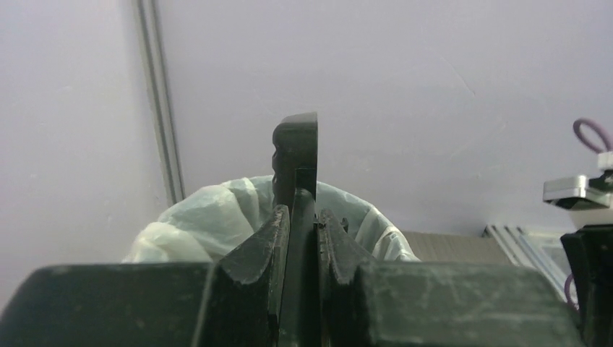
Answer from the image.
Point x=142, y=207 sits 59.3 cm from the camera.
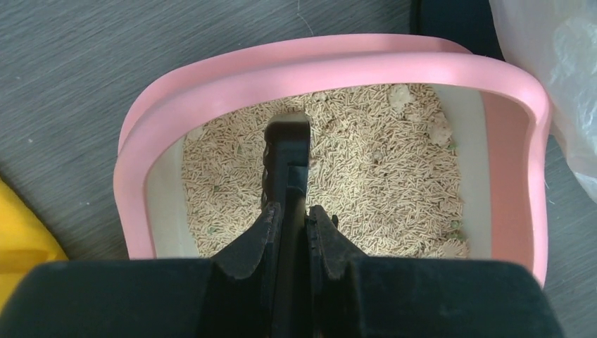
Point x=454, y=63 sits 15.1 cm from the camera.
